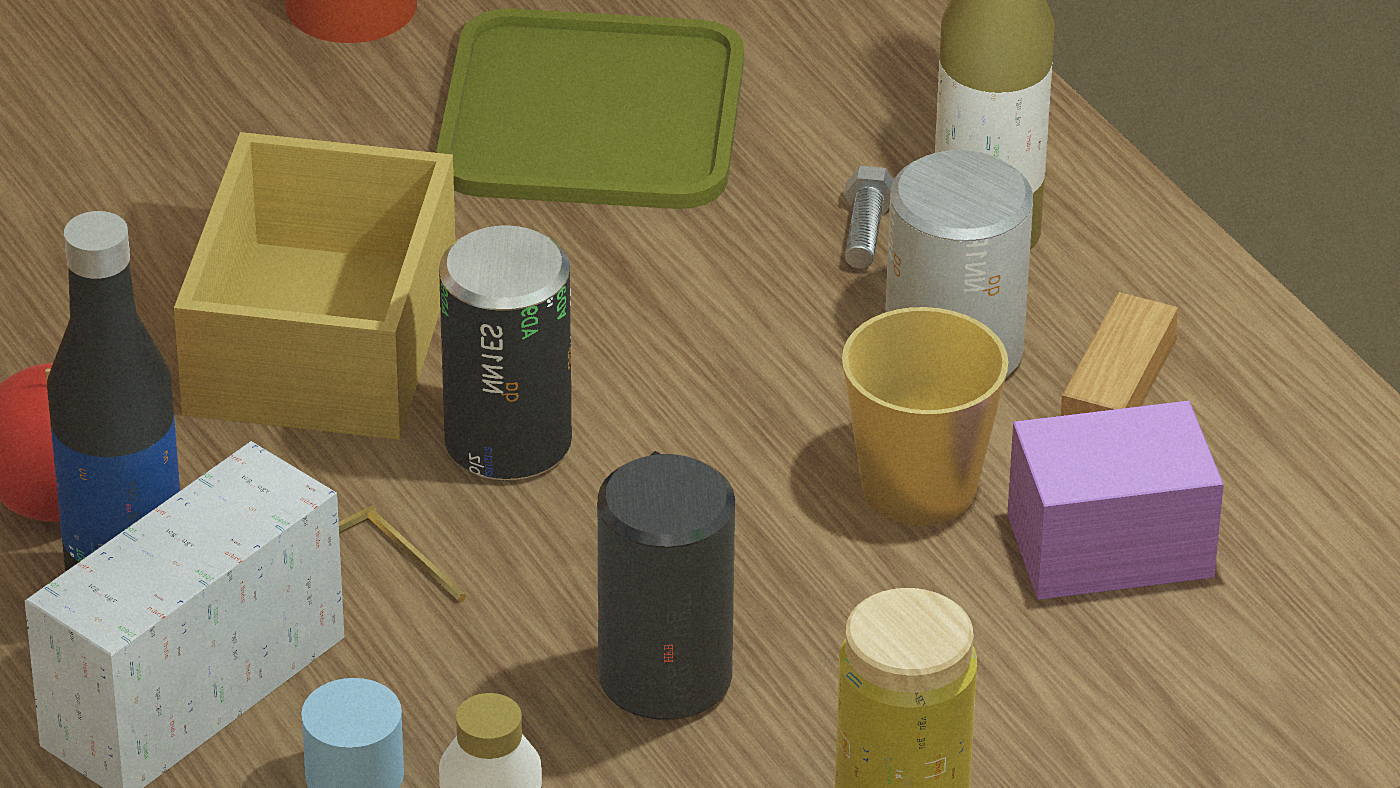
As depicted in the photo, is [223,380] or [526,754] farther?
[223,380]

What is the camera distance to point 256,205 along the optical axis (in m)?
2.749

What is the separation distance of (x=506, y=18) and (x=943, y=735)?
0.693 meters

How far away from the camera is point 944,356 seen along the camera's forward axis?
260.9 cm

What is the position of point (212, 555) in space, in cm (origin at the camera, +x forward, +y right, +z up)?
(243.4, -23.3, -7.7)

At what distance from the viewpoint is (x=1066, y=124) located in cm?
285.8

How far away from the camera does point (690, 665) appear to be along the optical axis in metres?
2.465

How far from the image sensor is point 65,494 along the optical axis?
8.176 feet

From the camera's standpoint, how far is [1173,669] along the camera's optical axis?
2.521m

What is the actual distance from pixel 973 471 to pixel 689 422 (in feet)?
0.537

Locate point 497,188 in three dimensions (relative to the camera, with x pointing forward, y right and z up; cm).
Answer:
(279.9, -11.1, 11.3)

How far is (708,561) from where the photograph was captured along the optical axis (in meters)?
2.427

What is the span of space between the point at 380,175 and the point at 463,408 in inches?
7.19

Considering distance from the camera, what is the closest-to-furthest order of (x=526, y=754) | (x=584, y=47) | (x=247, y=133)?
(x=526, y=754)
(x=247, y=133)
(x=584, y=47)

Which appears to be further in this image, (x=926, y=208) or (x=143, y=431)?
(x=926, y=208)

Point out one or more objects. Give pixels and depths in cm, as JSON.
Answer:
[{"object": "can", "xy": [665, 586], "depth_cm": 242.8}, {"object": "bin", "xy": [315, 286], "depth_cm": 273.9}]

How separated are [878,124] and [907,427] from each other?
0.354 m

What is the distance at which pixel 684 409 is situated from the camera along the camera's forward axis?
8.755 ft
